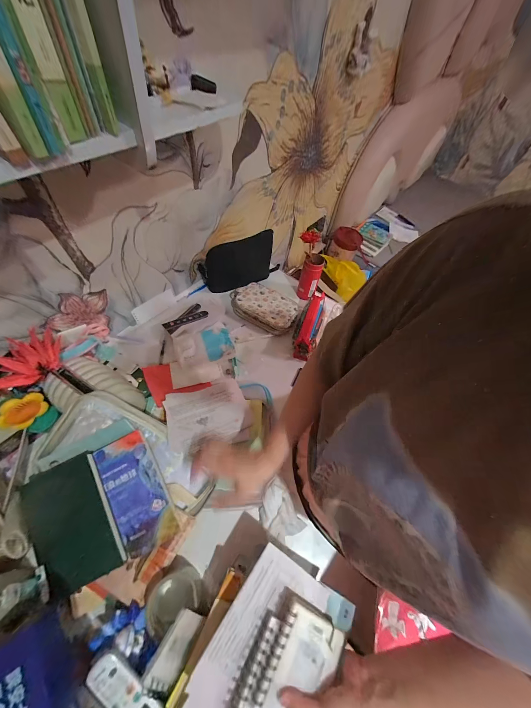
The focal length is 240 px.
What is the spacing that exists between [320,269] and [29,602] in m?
0.974

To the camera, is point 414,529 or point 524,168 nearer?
point 414,529

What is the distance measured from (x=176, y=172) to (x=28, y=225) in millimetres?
336

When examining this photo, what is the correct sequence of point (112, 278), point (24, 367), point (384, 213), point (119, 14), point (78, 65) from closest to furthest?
point (119, 14) → point (78, 65) → point (24, 367) → point (112, 278) → point (384, 213)

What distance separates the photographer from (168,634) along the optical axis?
1.214 ft

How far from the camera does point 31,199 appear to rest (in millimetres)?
423

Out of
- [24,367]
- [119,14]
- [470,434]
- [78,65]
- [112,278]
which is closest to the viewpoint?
[470,434]

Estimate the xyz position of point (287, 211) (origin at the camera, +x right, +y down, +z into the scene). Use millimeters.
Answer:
(98, -625, 1036)

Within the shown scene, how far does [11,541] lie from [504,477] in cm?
68.6

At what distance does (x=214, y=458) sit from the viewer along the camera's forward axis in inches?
17.17

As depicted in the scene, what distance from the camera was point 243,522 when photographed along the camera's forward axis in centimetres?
54.0

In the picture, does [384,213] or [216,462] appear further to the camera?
[384,213]

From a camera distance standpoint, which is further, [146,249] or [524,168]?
[524,168]

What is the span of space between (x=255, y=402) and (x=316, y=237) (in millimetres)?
536

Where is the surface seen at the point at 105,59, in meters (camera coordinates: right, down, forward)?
(-0.193, -0.354, 0.284)

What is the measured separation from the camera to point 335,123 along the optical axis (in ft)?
3.110

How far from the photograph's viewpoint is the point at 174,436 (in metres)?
0.518

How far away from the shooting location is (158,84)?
0.414m

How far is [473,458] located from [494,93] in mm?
2801

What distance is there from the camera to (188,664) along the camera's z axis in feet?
1.218

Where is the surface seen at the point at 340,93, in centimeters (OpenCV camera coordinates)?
(27.6, -96.1, 86.8)

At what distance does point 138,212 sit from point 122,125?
0.253 m

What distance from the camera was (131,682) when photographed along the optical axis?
14.08 inches
